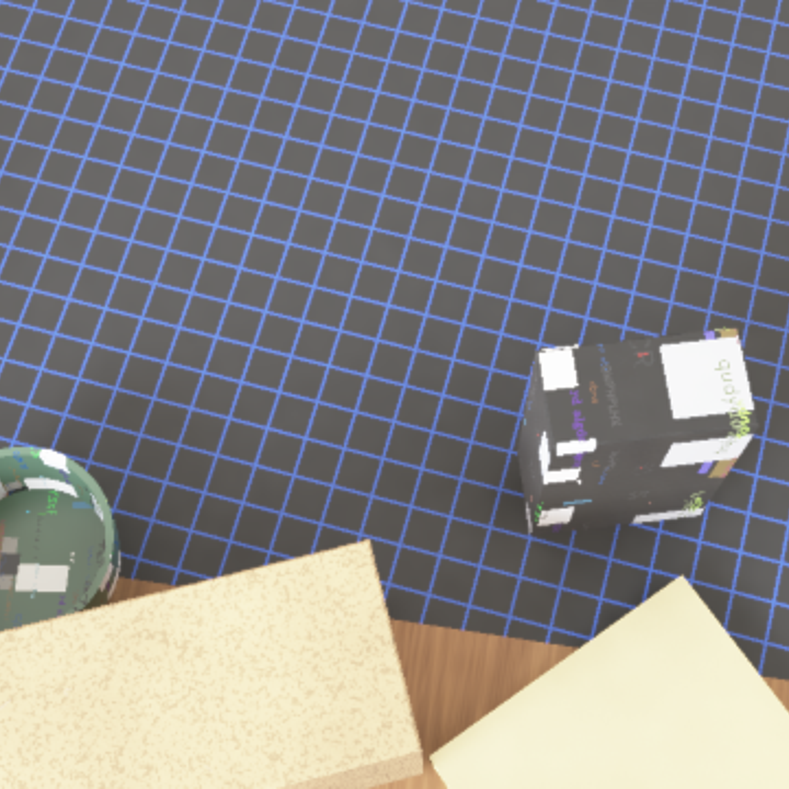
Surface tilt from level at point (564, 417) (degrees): 0
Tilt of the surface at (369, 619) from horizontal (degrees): 0
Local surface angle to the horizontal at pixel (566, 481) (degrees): 90
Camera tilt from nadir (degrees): 20
